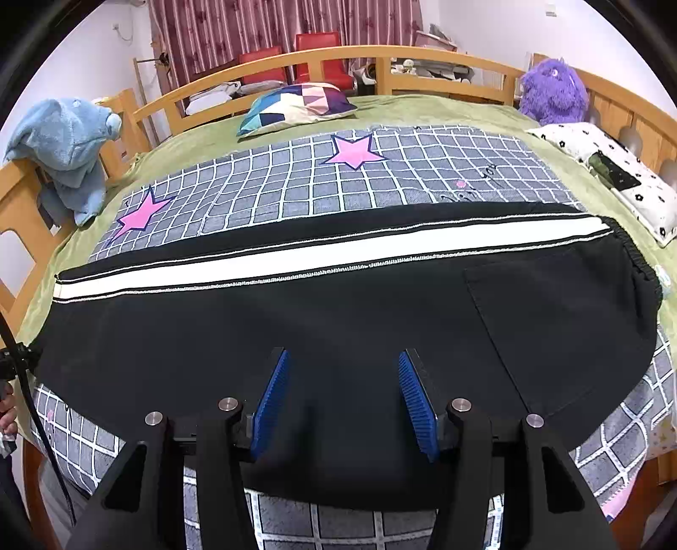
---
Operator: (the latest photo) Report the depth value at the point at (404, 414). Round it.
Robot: 15 centimeters.
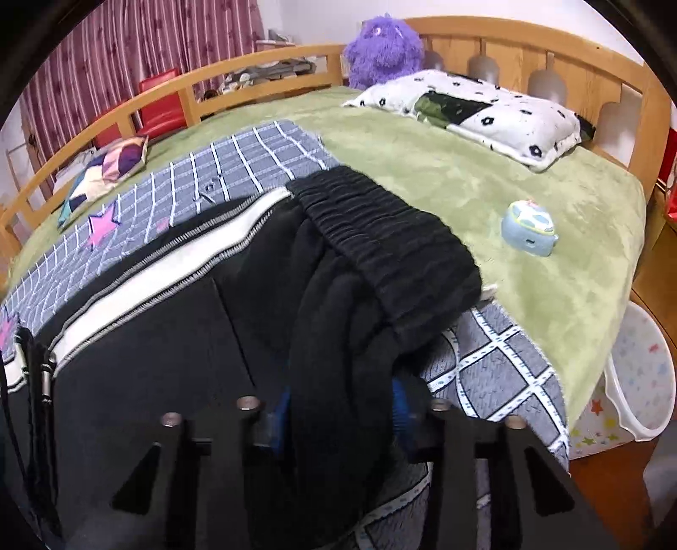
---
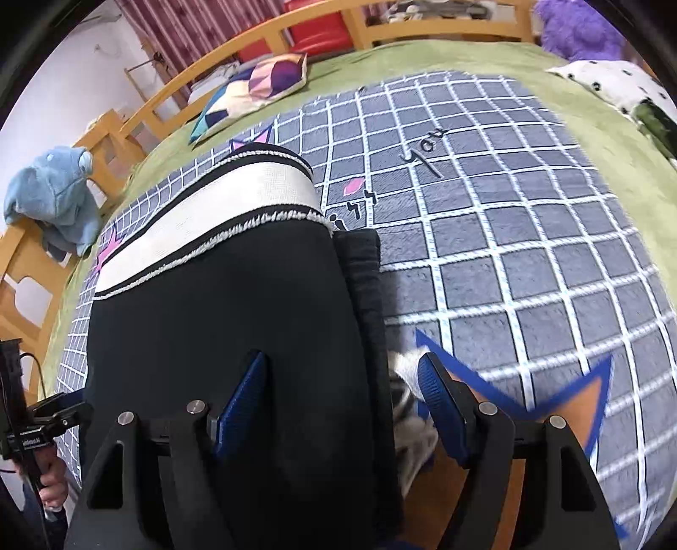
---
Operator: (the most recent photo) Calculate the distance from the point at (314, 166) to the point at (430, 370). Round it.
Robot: 25 centimeters.
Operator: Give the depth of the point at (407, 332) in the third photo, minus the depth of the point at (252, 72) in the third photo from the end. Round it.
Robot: -58 centimeters.
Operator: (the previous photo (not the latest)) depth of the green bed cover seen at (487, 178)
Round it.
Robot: 29 centimeters.
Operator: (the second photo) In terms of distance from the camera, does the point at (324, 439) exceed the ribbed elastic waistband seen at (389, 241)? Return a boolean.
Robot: False
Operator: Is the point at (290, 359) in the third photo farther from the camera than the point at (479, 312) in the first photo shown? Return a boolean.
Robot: False
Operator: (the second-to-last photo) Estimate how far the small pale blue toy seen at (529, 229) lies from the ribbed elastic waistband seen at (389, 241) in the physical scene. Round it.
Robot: 17 centimeters.
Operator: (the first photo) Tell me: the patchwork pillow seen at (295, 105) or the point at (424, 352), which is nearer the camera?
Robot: The point at (424, 352).
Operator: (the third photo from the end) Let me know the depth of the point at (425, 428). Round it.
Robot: 7 centimeters.
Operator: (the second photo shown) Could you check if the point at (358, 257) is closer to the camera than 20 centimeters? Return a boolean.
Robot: True
